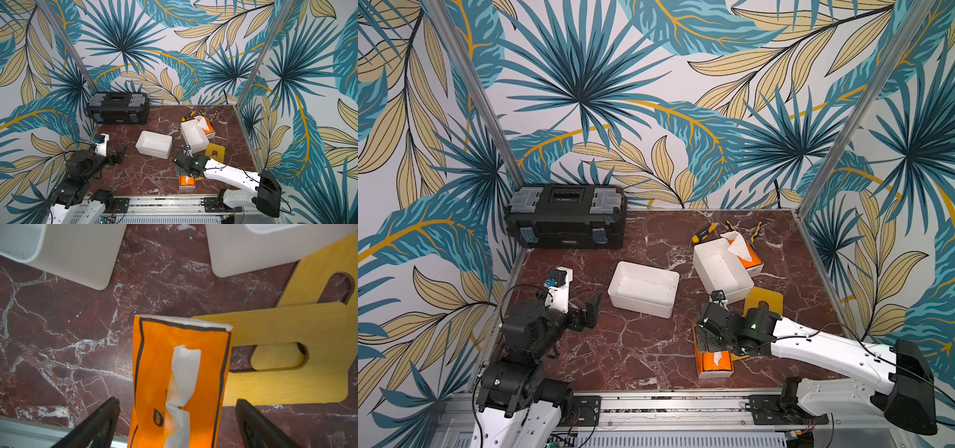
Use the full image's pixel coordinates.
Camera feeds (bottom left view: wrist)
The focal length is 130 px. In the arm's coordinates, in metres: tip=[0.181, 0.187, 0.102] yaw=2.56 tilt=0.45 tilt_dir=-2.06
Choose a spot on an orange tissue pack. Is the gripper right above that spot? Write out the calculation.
Orange tissue pack: pixel (154, 369)
Going straight down, the gripper lands at: (176, 406)
Gap right in the image: about -0.018 m
Gap up in the image: about 0.023 m
Image right, in the arm's axes = (cos(yaw), sin(yaw)) = (cos(2.56), sin(2.56)) = (-0.836, 0.549)
Image up, in the arm's axes = (-sin(yaw), cos(yaw)) = (-0.549, -0.836)
Move = gap right * image right + gap up * image up = -0.018 * (-0.836, 0.549) + 0.023 * (-0.549, -0.836) = (0.002, -0.029) m
Target = tip + move = (0.181, 0.187) + (0.002, -0.029) = (0.183, 0.158) m
Distance to move = sqrt(0.002^2 + (-0.029)^2) = 0.029 m
Lined up (within 0.02 m)? 0.029 >= 0.02, so no
